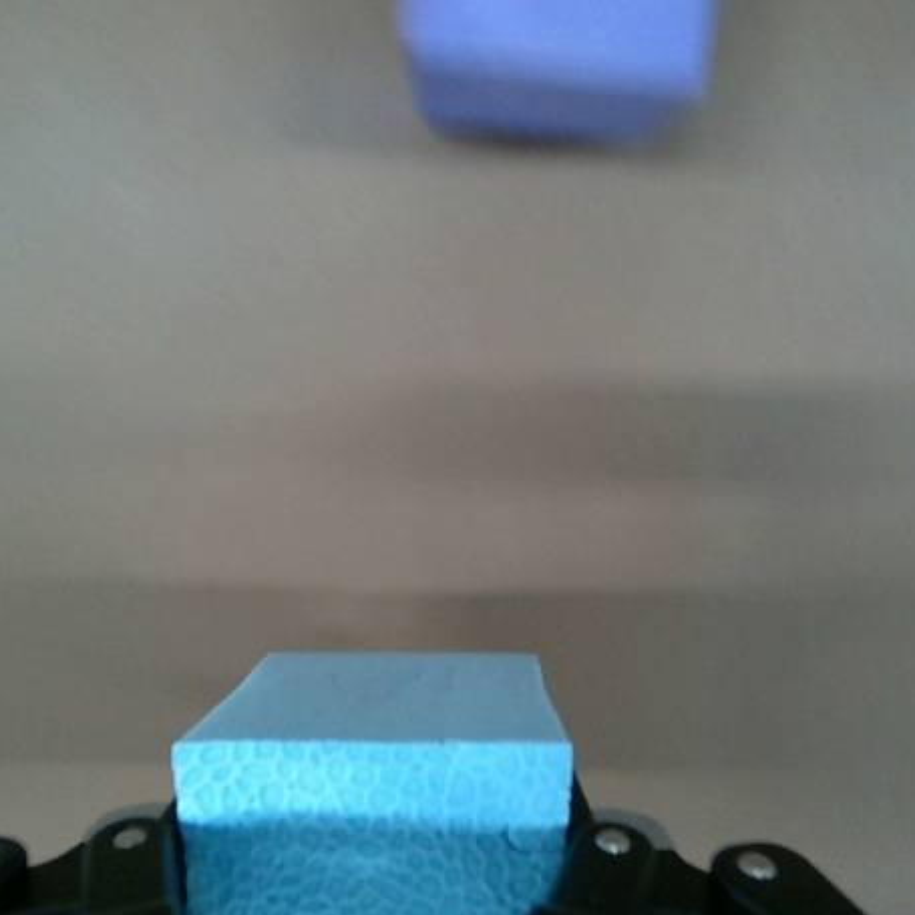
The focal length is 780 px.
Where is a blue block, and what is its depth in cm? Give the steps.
Location: (580, 69)
Edges: (411, 70), (708, 70)
Size in pixels = 708 - 411 = 297 px
True size ≈ 6.3 cm
Depth = focal length · true size / size in pixels = 780 · 6.3 / 297 = 16.5 cm
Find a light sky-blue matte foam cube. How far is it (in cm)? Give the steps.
Location: (375, 801)
Edges: (177, 808), (568, 808)
Size in pixels = 568 - 177 = 391 px
True size ≈ 6.2 cm
Depth = focal length · true size / size in pixels = 780 · 6.2 / 391 = 12.4 cm
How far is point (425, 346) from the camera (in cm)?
23.0
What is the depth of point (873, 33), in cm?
21.2
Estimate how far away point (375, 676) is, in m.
0.162
